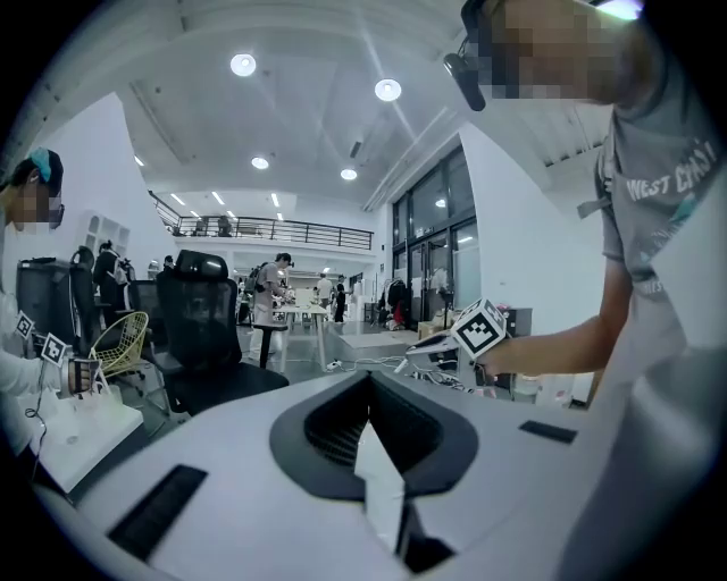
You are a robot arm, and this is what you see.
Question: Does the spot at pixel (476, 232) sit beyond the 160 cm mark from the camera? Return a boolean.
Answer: true

